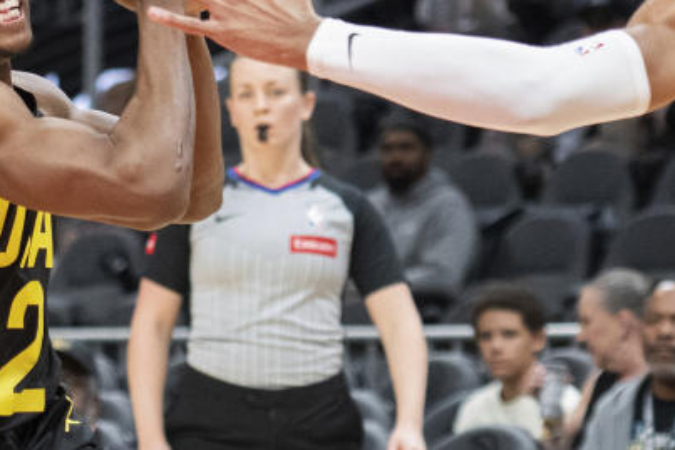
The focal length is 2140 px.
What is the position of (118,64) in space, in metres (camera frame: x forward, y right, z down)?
(12.68, -1.31, -0.96)

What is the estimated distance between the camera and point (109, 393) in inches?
363

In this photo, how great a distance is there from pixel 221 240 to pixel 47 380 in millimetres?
2556

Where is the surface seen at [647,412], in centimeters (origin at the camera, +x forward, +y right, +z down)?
(775, 110, 67)

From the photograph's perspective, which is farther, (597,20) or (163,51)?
(597,20)

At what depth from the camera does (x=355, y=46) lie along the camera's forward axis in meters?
3.88

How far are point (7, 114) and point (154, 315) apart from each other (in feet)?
9.17

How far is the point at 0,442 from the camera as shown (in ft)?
14.1

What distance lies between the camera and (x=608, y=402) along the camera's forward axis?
7905mm

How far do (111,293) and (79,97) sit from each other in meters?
1.65

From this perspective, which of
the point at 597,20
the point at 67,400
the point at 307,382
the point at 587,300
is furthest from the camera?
the point at 597,20

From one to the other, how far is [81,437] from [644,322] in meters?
3.89

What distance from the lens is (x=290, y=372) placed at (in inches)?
271

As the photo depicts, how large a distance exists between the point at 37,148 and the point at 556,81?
106cm

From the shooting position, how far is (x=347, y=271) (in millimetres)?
7136

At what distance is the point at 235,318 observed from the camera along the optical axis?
6930 mm

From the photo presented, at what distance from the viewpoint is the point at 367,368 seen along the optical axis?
966cm

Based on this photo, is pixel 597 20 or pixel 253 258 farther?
pixel 597 20

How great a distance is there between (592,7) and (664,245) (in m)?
1.36

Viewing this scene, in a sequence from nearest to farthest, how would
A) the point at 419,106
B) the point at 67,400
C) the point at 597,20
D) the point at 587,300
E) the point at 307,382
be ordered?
the point at 419,106
the point at 67,400
the point at 307,382
the point at 587,300
the point at 597,20

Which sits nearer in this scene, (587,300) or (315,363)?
(315,363)

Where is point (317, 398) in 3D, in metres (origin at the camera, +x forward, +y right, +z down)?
(6.83, -0.06, 0.55)

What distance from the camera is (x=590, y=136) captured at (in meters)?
11.3
